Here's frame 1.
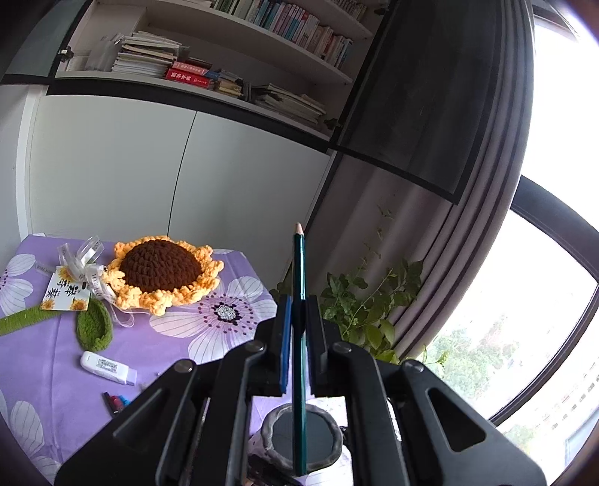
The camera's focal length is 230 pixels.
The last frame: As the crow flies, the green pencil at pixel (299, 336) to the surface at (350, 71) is 99.7 cm.
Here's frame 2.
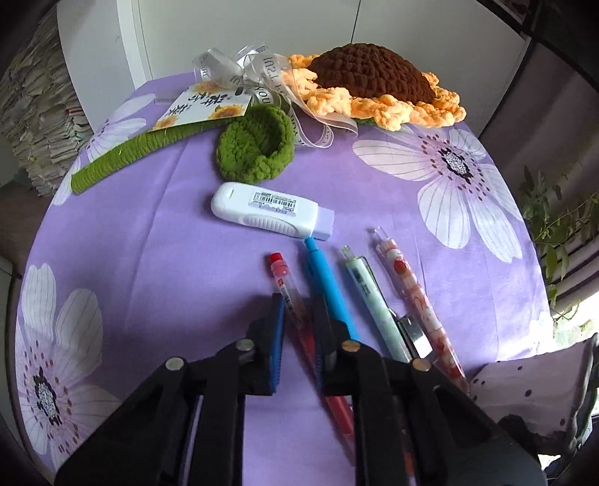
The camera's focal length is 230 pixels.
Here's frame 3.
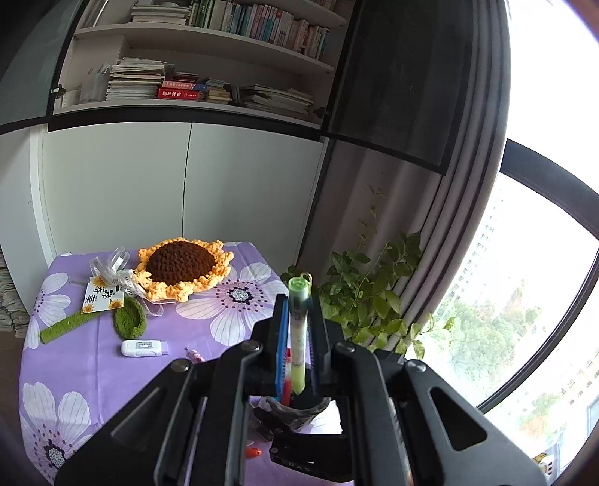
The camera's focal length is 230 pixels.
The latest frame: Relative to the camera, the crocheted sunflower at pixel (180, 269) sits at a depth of 36.1 cm.
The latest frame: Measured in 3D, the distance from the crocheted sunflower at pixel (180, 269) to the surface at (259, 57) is 86.0 cm.
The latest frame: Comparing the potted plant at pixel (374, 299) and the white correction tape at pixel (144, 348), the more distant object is the potted plant.
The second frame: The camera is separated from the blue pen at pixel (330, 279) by 12.8 cm.
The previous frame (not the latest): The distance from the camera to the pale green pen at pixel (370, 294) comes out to 12.7 cm.
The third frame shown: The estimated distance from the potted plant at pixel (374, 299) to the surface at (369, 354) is 67.5 cm.
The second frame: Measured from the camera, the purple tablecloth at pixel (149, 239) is 13.6 cm away.
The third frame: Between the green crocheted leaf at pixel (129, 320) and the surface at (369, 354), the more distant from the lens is the green crocheted leaf at pixel (129, 320).
